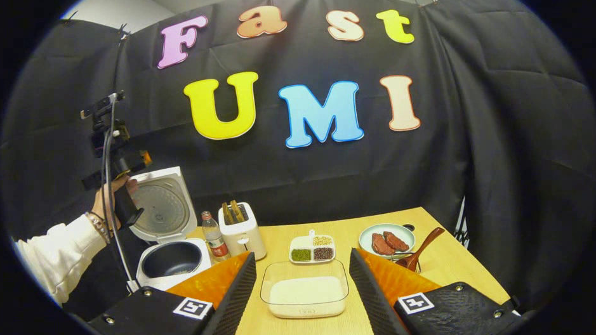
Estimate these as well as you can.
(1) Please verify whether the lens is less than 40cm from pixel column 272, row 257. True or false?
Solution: False.
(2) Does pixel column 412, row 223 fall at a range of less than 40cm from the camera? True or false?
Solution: False.
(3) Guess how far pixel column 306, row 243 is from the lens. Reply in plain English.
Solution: About 68.4cm.
